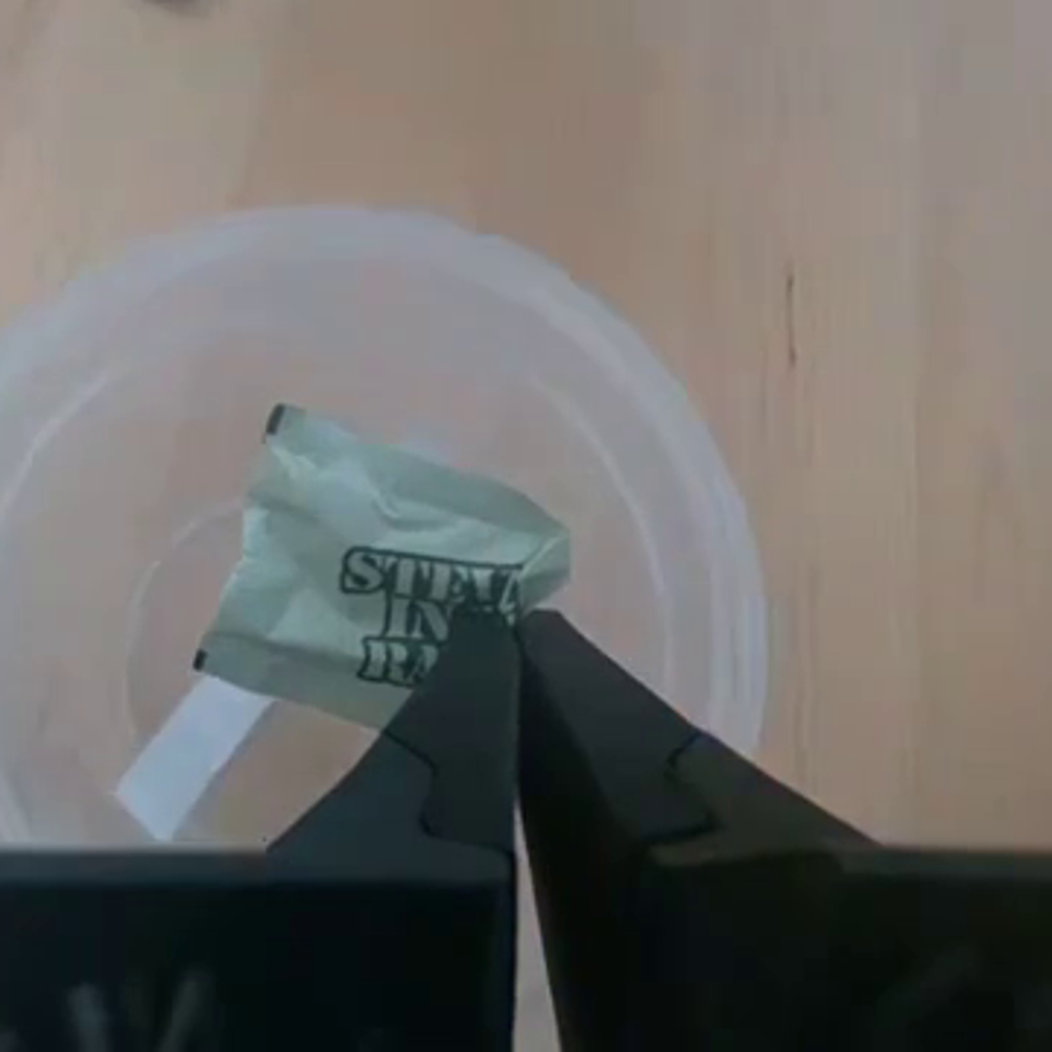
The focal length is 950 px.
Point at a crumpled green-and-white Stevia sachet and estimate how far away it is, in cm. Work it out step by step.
Position in the image: (363, 597)
Edge pixels: (344, 717), (430, 459)
Apparent size = sqrt((430 - 344)^2 + (717 - 459)^2) = 272 px
Actual size ≈ 3.2 cm
Depth = focal length * actual size / apparent size = 950 * 3.2 / 272 = 11.2 cm
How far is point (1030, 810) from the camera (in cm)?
16.5
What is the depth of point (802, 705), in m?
0.166
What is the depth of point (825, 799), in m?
0.161
